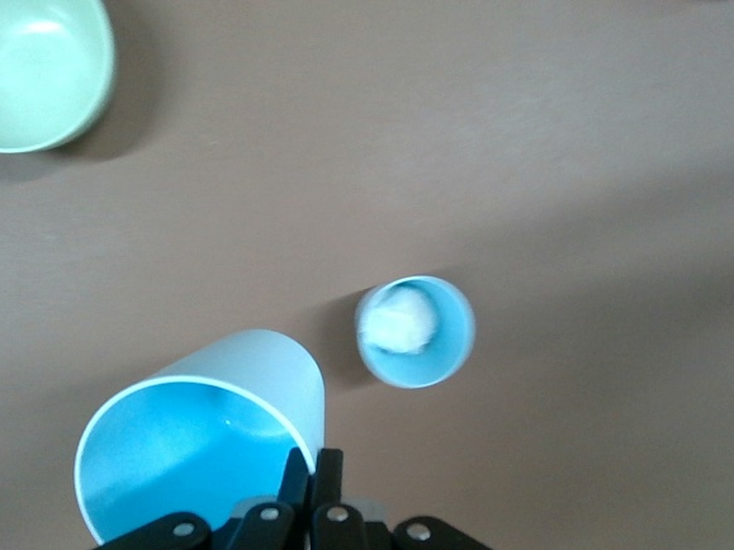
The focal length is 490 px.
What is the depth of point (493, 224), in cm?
41.5
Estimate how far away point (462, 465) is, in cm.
44.0
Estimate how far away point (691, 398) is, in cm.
45.9
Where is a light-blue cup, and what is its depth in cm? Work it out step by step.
Position in the image: (406, 370)
Opposite edges: (403, 279), (429, 385)
Apparent size = sqrt((429 - 403)^2 + (385 - 279)^2) = 109 px
Actual size: about 8.3 cm
Distance = focal length * actual size / apparent size = 490 * 8.3 / 109 = 37.3 cm
